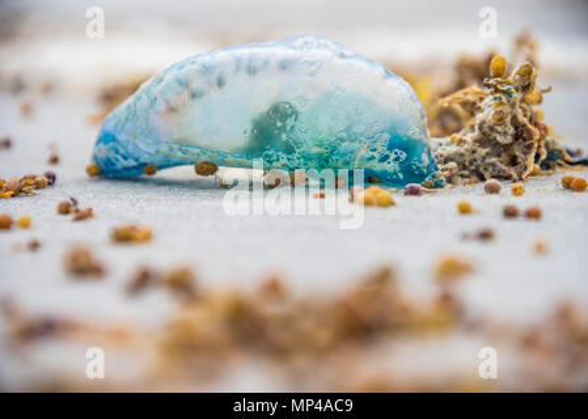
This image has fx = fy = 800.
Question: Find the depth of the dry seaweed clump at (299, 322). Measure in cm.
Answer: 14.3 cm

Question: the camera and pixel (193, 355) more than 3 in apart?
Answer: Yes

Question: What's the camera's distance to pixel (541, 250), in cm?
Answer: 16.8 cm

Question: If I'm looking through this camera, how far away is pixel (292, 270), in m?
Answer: 0.158 m

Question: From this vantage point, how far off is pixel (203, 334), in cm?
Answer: 14.1 cm

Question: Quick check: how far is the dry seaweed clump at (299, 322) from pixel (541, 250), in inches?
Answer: 2.3 in

